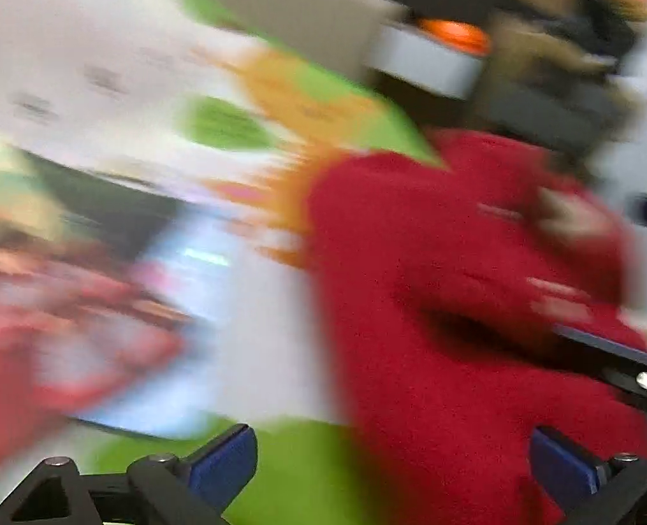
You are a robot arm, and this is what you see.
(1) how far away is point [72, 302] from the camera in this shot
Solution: 214 millimeters
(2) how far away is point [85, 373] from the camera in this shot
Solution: 182 millimeters
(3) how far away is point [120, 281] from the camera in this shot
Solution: 239 millimeters
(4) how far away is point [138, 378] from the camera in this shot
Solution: 192 millimeters
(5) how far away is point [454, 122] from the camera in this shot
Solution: 1092 millimeters
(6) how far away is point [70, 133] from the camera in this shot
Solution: 402 millimeters
